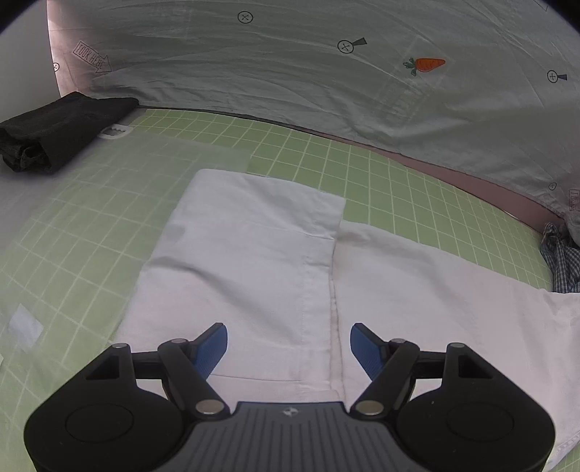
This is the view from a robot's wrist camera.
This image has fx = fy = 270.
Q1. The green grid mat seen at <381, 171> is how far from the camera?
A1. Depth: 44.1 cm.

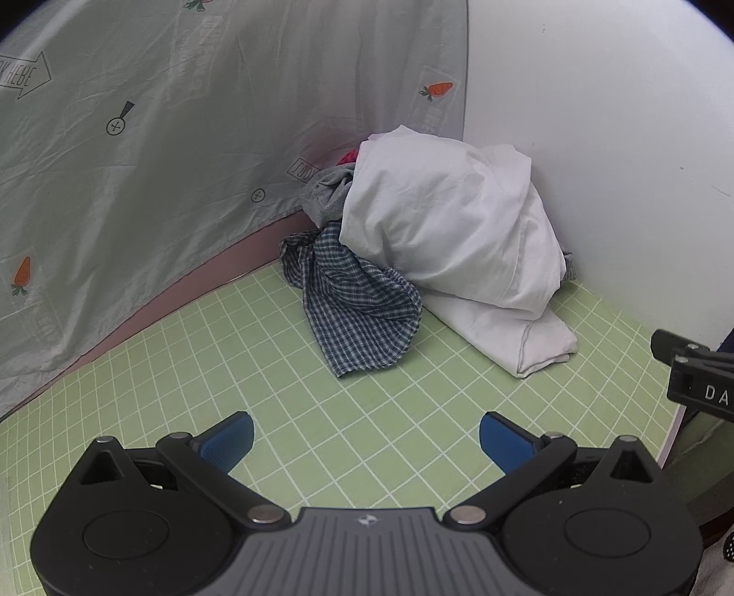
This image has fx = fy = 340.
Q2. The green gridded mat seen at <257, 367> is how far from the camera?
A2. Depth: 45.0 cm.

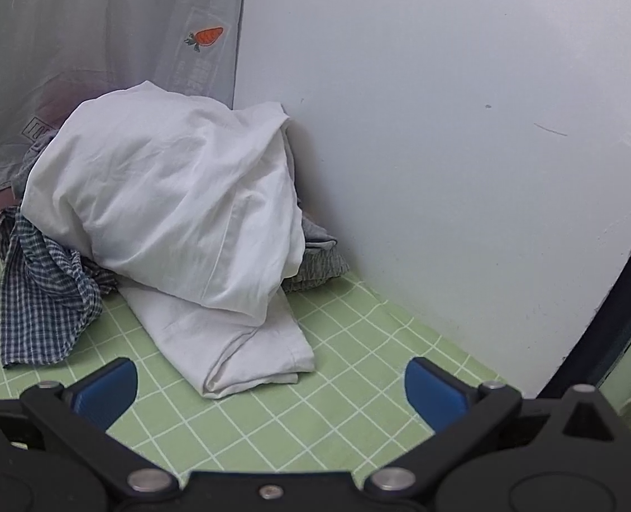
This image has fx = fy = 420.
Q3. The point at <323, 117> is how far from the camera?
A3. Depth: 55.7 cm.

